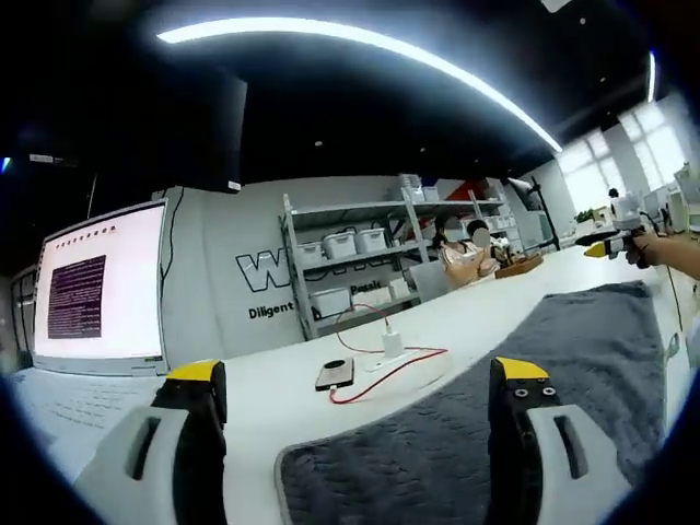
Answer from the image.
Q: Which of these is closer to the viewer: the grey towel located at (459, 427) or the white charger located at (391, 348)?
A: grey towel
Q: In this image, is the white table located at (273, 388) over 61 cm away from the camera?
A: no
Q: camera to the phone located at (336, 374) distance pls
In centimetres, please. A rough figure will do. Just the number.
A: 46
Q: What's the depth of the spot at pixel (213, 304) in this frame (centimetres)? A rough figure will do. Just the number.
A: 221
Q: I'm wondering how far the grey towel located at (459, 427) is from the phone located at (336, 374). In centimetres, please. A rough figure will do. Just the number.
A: 32
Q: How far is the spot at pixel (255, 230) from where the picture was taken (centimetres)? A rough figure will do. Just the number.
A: 261
